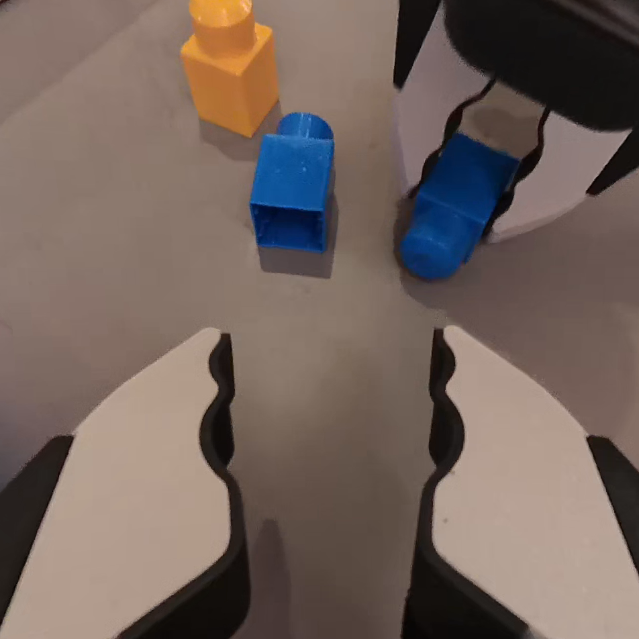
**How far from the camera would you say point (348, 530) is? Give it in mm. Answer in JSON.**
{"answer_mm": 198}

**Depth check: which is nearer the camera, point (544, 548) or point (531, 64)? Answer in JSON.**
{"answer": "point (544, 548)"}

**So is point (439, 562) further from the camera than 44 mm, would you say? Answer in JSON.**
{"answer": true}

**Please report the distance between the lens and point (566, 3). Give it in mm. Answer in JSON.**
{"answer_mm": 83}

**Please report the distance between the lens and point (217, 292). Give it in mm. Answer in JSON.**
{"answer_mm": 245}

